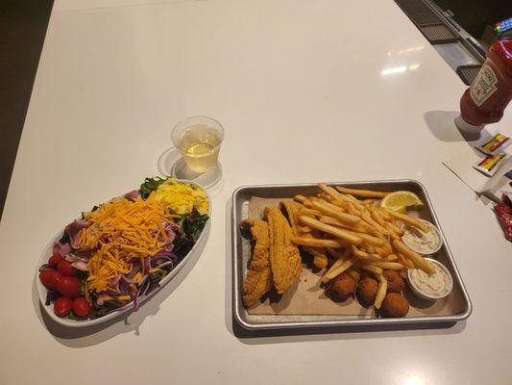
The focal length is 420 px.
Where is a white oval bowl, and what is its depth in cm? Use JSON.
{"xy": [126, 307], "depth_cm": 57.0}
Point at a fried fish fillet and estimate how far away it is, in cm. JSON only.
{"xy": [257, 266], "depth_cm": 61.3}
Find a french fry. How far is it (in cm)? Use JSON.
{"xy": [355, 233], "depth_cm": 61.1}
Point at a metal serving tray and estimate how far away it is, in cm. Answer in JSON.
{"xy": [333, 320], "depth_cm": 59.4}
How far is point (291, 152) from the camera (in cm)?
82.0
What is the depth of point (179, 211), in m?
0.64
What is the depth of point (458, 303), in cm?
60.6
